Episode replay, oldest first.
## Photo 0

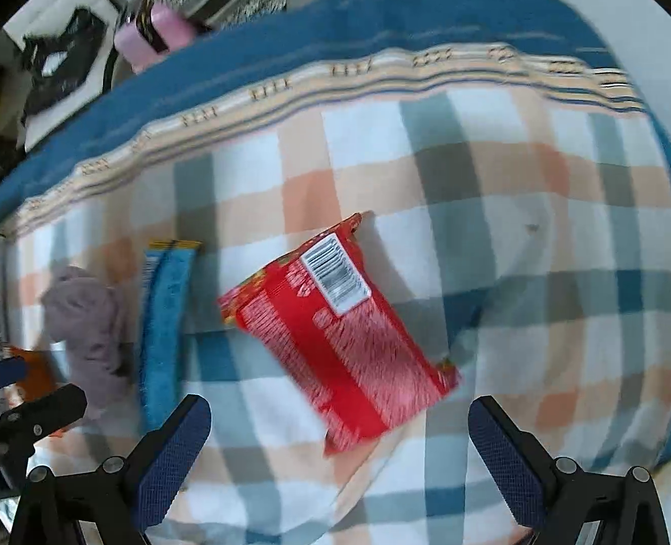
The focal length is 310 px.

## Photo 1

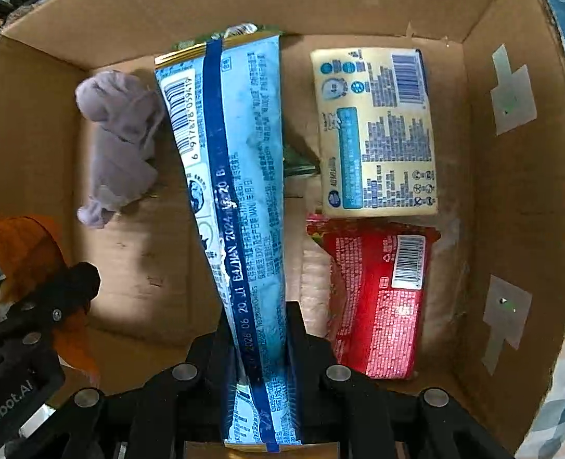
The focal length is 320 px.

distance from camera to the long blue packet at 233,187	0.084 metres
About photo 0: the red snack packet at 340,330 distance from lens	0.132 metres
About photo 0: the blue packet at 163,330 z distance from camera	0.161 metres
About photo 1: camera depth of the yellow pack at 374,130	0.149 metres
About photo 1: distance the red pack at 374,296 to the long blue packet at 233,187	0.117 metres
